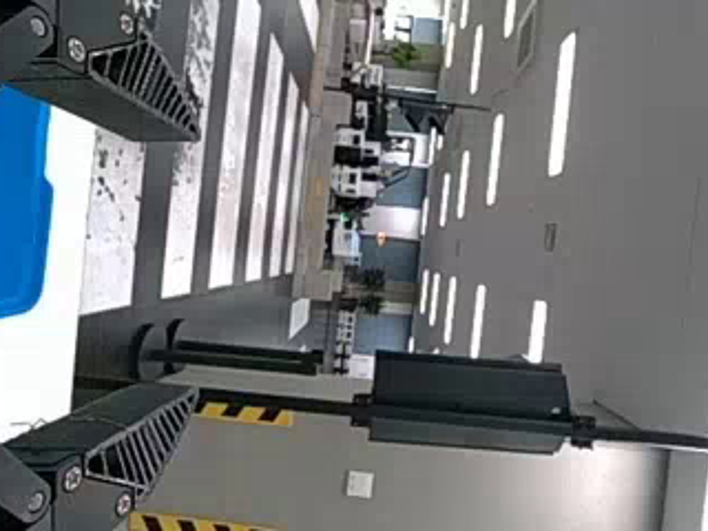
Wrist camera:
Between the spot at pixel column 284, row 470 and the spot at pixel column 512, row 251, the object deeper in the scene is the spot at pixel column 512, row 251.
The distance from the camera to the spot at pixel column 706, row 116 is 2.35 m.
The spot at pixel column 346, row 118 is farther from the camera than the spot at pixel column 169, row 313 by 4.22 m.
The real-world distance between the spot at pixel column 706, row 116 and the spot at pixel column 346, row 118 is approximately 5.17 m.
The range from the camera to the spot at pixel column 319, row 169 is 7.26 m.
